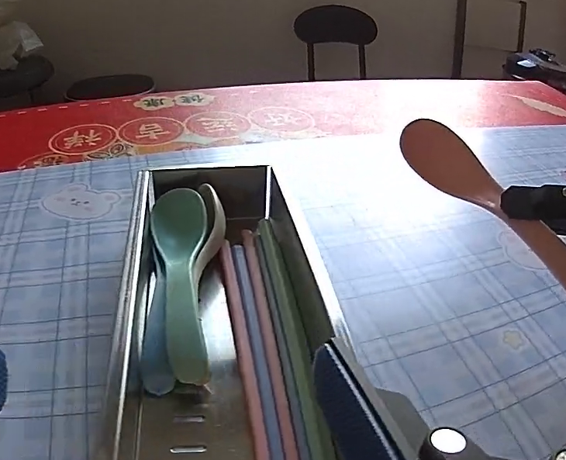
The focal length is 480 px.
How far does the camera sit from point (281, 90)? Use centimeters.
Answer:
Depth: 62.2 cm.
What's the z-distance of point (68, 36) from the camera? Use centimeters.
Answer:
That's 110.3 cm.
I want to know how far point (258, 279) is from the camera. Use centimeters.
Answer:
Somewhere near 27.2 cm.
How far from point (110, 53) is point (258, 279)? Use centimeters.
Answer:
Around 111.8 cm.
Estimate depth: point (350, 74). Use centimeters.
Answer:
I'd estimate 141.4 cm.
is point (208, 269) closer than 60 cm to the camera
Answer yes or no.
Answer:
Yes.
